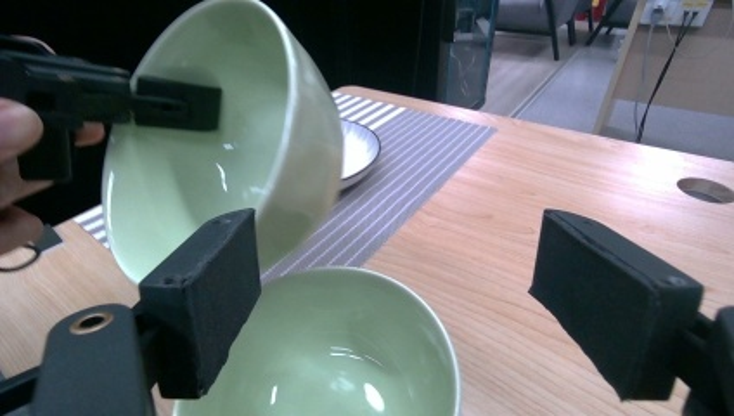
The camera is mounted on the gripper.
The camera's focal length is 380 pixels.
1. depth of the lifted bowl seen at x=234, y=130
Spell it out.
Eight inches.
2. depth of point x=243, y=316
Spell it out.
Three inches.
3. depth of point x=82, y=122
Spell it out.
Six inches.
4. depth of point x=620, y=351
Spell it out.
Three inches.
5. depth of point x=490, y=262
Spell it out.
Thirteen inches.
